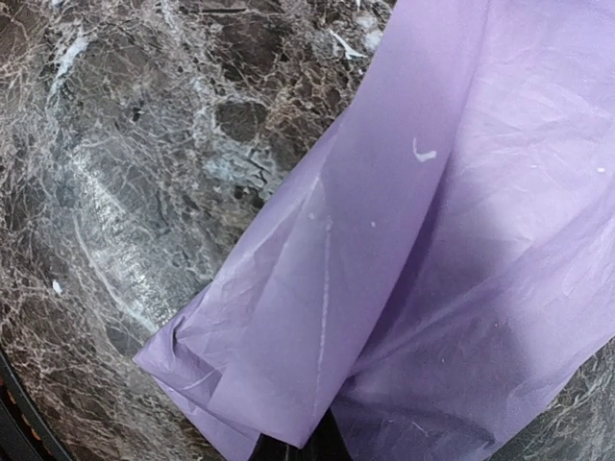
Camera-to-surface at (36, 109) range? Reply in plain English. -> Its depth is about 94 millimetres.
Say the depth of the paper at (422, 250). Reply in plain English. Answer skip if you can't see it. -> Approximately 108 millimetres.
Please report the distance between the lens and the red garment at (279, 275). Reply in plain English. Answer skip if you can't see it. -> skip
